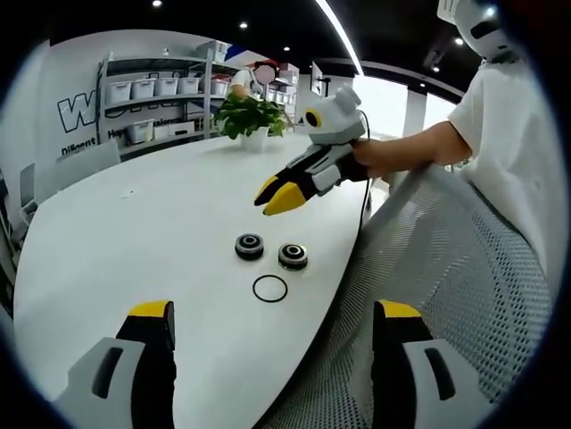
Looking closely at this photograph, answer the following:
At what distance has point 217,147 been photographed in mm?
978

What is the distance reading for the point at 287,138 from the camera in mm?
1485

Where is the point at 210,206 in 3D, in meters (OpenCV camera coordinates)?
(-0.159, -0.028, 0.396)

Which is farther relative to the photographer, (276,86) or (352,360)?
(276,86)

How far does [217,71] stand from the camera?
7.545ft

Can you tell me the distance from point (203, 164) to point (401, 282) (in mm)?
725

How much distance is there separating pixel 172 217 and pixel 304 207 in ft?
0.944

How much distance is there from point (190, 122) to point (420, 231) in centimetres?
290.9

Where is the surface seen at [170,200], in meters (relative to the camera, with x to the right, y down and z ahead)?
(-0.273, -0.044, 0.405)

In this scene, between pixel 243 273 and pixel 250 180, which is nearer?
pixel 243 273

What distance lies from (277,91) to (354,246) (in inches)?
167.38

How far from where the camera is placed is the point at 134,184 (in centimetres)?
48.7

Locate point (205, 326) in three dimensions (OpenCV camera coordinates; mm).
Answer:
(-84, 118, 170)

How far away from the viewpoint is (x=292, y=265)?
0.834 feet

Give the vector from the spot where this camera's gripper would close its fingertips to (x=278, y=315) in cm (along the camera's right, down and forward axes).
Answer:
(-0.8, 5.1, 8.1)

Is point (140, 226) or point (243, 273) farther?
point (140, 226)

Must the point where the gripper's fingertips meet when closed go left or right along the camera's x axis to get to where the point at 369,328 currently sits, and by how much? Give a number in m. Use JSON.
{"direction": "right", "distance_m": 0.087}

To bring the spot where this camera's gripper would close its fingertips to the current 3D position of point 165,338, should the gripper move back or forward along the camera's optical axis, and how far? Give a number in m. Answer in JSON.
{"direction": "back", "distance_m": 0.053}

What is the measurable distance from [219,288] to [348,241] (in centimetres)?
23.1

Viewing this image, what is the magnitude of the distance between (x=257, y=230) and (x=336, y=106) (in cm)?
23.7

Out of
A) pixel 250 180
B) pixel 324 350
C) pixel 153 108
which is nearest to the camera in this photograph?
pixel 324 350

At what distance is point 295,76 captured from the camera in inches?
147.44

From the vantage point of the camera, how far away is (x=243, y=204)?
1.362 feet

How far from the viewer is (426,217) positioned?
19.4 centimetres

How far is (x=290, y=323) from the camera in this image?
187 millimetres

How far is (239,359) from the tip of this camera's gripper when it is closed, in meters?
0.096

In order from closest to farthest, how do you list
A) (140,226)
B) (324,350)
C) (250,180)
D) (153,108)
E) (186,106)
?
(324,350) → (140,226) → (250,180) → (153,108) → (186,106)
